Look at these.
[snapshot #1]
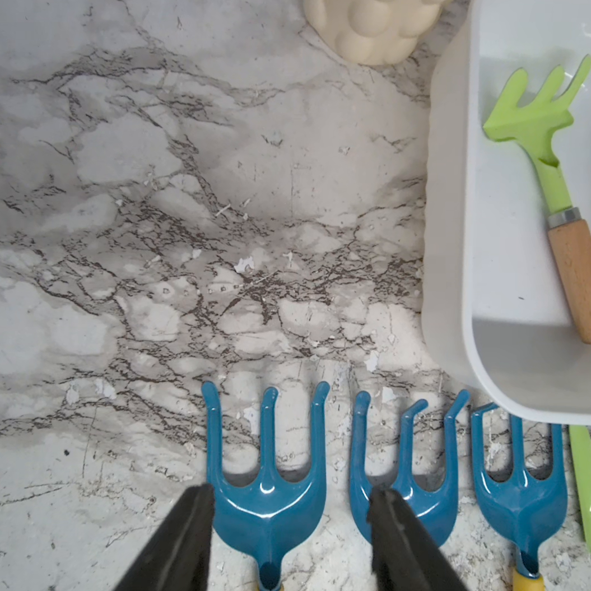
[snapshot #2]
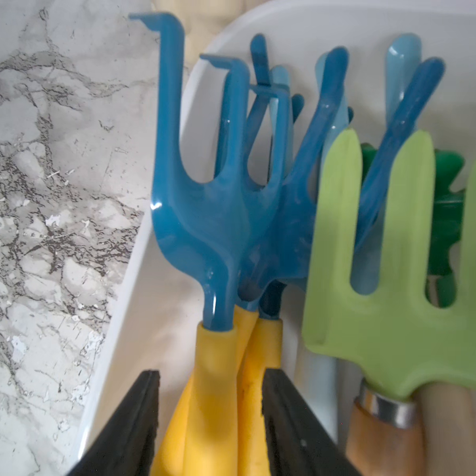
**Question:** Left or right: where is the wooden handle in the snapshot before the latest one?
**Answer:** Right.

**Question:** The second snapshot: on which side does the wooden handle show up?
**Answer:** Right.

